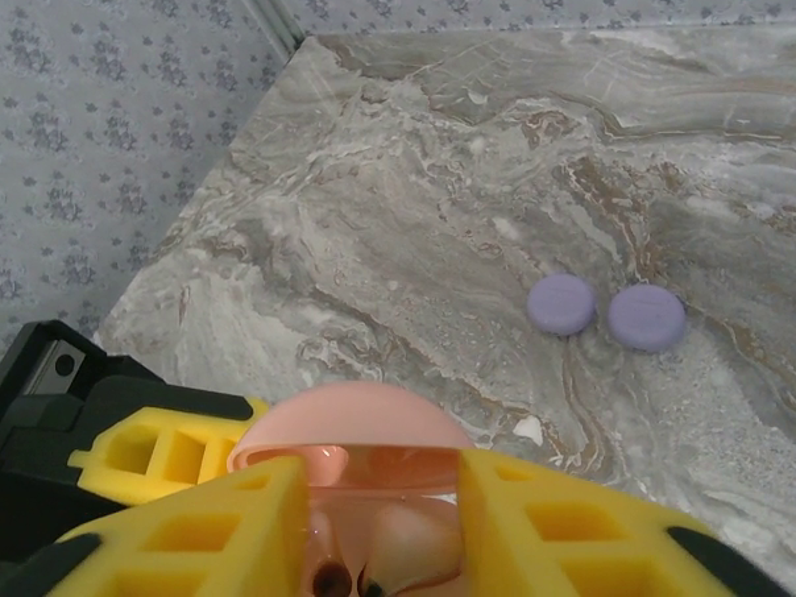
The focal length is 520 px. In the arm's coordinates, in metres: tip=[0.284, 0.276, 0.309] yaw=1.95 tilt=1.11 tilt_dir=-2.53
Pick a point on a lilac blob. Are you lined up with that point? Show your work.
Lilac blob: at (645, 314)
Spot straight below the gripper: (384, 477)
Gap right in the image ≈ 0.083 m
Gap up in the image ≈ 0.159 m
Image right, in the arm's axes = (cos(yaw), sin(yaw)) = (cos(1.95), sin(1.95)) = (-0.370, 0.929)
Image up, in the arm's axes = (-sin(yaw), cos(yaw)) = (-0.929, -0.370)
Move = gap right × image right + gap up × image up = 0.083 × (-0.370, 0.929) + 0.159 × (-0.929, -0.370) = (-0.178, 0.018) m
Goal = tip + move = (0.284, 0.276) + (-0.178, 0.018) = (0.106, 0.294) m
Length of the move = √((-0.178)² + 0.018²) = 0.179 m
Lined up (within 0.02 m)? 0.179 ≥ 0.02, so no
